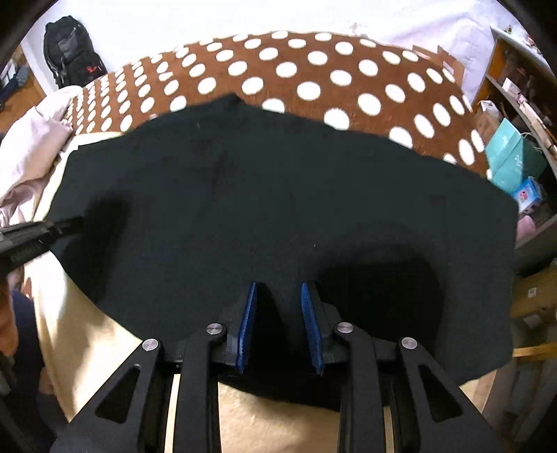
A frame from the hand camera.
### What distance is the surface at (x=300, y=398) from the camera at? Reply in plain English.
Looking through the camera, the surface at (x=300, y=398) is about 10.4 centimetres away.

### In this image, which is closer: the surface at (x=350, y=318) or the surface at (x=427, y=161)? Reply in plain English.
Of the surface at (x=427, y=161) and the surface at (x=350, y=318), the one nearer the lens is the surface at (x=350, y=318).

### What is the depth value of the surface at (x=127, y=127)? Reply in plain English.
In this image, the depth of the surface at (x=127, y=127) is roughly 22.4 centimetres.

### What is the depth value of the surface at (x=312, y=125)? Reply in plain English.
The z-distance from the camera to the surface at (x=312, y=125) is 15.7 centimetres.

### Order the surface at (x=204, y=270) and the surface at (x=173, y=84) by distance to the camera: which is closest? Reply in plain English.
In the depth comparison of the surface at (x=204, y=270) and the surface at (x=173, y=84), the closer one is the surface at (x=204, y=270).

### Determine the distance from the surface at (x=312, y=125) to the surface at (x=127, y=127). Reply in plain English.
A string stretched from the surface at (x=312, y=125) to the surface at (x=127, y=127) would measure 26.0 centimetres.

